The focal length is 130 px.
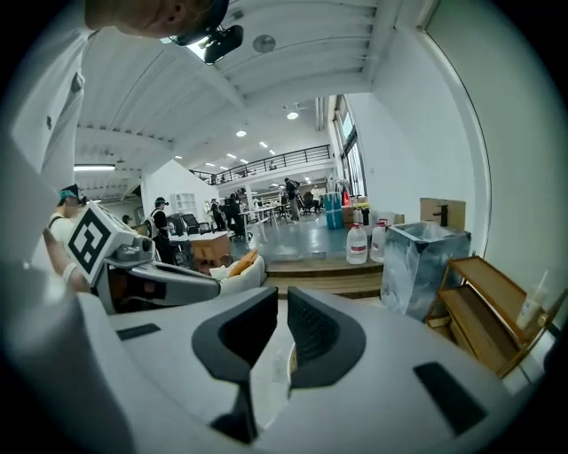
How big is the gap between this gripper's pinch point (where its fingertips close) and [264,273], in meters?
1.788

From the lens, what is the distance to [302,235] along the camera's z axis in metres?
3.035

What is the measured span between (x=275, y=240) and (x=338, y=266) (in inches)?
64.52

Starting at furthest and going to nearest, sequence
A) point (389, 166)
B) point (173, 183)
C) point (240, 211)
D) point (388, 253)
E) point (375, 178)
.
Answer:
point (173, 183), point (240, 211), point (375, 178), point (389, 166), point (388, 253)

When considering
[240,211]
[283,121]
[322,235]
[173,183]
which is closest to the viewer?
[322,235]

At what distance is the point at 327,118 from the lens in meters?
5.064

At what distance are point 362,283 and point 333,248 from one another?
0.758 m

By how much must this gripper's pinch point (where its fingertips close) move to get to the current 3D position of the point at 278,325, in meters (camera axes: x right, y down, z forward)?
(-0.038, 0.942, 0.986)

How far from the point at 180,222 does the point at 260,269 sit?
9.175ft

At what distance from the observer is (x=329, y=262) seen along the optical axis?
1.785 meters

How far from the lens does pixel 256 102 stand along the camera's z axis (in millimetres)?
1595

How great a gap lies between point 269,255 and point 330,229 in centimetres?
173.5

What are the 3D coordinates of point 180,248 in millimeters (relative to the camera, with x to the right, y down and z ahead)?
(-2461, 632, 2719)

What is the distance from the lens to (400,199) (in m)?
1.408

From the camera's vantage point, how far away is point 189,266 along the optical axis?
257.9 cm

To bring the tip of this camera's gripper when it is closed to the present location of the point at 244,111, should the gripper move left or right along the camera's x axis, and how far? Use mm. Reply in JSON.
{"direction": "left", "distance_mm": 596}

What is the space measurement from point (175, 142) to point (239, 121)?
5.175 feet

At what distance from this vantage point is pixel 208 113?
5.525 feet

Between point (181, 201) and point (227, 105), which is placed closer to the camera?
point (227, 105)

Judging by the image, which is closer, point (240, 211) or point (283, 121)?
point (240, 211)

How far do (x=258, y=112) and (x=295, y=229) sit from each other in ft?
9.602

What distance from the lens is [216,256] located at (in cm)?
203.5

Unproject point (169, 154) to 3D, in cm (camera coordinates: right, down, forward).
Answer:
(-251.2, -149.9, 221.6)

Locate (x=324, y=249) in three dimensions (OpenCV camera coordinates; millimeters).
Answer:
(659, 432, 2045)

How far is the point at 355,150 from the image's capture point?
3576 millimetres

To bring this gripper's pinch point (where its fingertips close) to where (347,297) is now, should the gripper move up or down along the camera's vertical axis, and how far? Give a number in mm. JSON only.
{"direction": "down", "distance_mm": 759}

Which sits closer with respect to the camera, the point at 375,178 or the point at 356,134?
the point at 375,178
